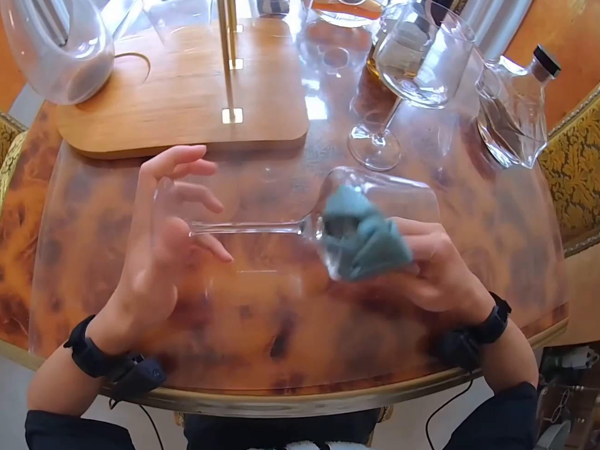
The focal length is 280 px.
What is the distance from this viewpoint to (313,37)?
47.3cm

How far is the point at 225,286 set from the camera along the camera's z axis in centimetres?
28.9

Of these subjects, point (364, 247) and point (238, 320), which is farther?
point (238, 320)

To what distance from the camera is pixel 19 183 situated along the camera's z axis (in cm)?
27.8

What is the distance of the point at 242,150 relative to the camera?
1.099 feet

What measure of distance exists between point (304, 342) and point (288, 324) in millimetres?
26

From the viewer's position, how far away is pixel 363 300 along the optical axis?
0.296 metres

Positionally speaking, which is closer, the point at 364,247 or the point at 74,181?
the point at 364,247

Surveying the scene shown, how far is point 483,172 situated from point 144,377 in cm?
52.1

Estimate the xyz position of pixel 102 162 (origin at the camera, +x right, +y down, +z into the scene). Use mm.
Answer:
(-266, -85, 310)

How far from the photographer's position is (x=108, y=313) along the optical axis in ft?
0.608

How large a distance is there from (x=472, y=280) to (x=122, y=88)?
1.679 feet

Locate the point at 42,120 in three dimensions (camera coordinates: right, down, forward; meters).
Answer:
(-0.445, -0.185, 0.314)

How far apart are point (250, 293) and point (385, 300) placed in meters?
0.150

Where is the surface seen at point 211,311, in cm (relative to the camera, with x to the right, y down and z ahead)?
(-9.0, 9.3, 27.8)

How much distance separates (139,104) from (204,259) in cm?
23.6

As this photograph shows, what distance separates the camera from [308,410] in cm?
36.0

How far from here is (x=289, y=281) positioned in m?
0.297

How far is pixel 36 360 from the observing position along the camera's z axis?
20.7cm

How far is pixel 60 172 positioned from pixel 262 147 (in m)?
0.304
